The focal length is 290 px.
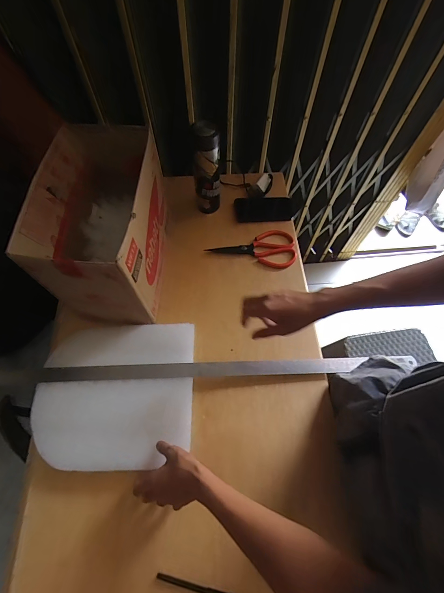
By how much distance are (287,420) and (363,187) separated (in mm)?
1016

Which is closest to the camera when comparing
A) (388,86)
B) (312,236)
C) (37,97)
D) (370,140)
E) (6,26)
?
(6,26)

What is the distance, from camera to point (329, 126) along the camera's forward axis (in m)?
0.938

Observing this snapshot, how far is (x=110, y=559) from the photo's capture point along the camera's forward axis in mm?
461

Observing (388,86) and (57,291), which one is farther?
(388,86)

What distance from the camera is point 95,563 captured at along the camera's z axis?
1.492 feet

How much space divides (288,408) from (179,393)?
0.709ft

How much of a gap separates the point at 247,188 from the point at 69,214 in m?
0.471

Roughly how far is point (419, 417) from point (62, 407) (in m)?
0.550

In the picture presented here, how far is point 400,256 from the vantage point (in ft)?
5.518

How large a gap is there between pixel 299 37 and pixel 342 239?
95.2cm

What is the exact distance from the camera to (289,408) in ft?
1.844

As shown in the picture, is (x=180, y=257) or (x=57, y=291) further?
(x=180, y=257)

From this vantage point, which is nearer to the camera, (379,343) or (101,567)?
(101,567)

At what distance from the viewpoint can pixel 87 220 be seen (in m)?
0.642

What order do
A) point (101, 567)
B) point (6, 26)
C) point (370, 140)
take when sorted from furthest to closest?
point (370, 140) > point (6, 26) > point (101, 567)

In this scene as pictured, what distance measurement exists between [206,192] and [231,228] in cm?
11.6

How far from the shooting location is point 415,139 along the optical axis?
995 millimetres

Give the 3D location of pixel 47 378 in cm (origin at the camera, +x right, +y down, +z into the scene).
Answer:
(-34.3, 16.0, 56.4)

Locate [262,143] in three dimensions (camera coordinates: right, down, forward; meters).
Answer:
(0.134, -0.501, 0.945)

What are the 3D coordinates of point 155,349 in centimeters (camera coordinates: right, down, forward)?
(-13.7, 10.9, 59.3)

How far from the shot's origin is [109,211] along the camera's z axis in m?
0.676

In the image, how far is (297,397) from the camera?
57.8 centimetres
